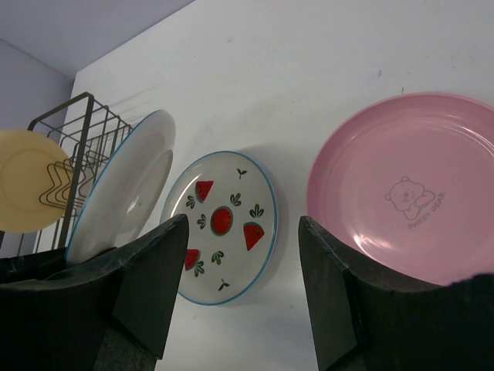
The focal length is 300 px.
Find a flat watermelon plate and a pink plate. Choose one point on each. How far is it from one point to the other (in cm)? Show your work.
Flat watermelon plate: pixel (220, 220), depth ~ 41.5 cm
Pink plate: pixel (409, 178), depth ~ 29.9 cm
Offset across the image ~ 20.8 cm
Depth offset = 41.5 - 29.9 = 11.6 cm
Distance = sqrt(offset across the image**2 + depth offset**2) = sqrt(20.8**2 + 11.6**2) = 23.8 cm
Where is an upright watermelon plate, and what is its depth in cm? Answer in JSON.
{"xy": [123, 193], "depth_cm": 25.0}
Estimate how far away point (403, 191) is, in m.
0.300
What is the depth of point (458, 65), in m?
0.304
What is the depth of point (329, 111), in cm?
37.4
